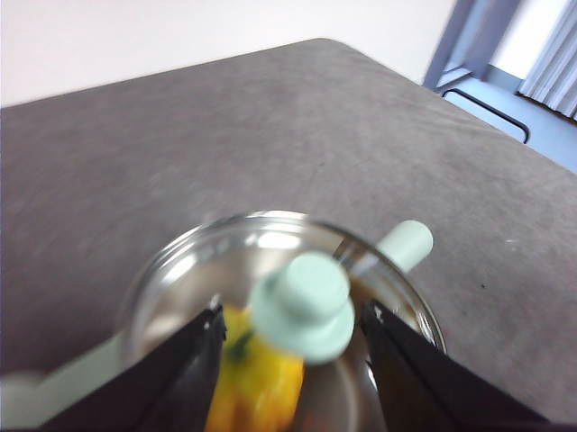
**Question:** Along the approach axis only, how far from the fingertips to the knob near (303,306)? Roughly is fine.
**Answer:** The remaining forward travel before the fingers are even with the knob near (303,306) is 4 centimetres.

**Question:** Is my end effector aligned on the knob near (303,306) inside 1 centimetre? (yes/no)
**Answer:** no

